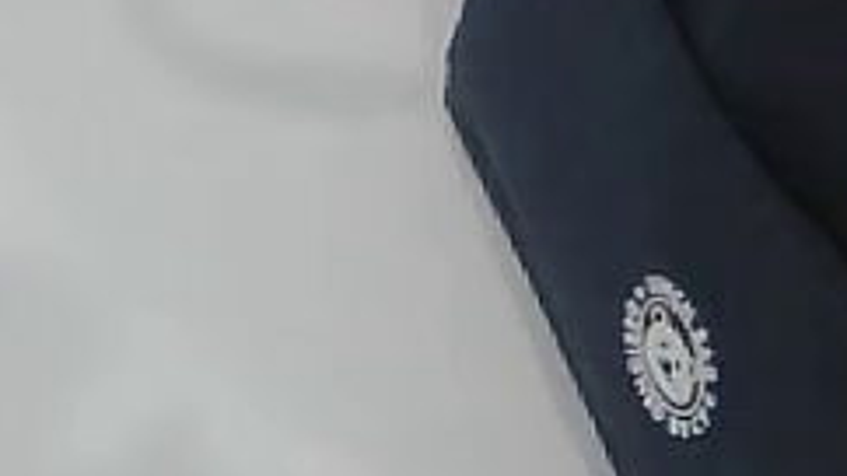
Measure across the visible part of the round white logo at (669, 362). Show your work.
Actual size ≈ 3.4 cm
Edge pixels: (651, 279), (687, 439)
Size in the image = √((687 − 651)² + (439 − 279)²) = 164 px
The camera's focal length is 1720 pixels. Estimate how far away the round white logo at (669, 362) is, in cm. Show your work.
Distance = focal length × actual size / size in the image = 1720 × 3.4 / 164 = 35.7 cm
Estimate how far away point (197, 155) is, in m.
0.464
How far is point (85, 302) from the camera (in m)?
0.433
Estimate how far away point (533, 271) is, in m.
0.427
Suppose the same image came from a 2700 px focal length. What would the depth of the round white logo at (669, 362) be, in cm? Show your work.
Distance = focal length × actual size / size in the image = 2700 × 3.4 / 164 = 56.0 cm
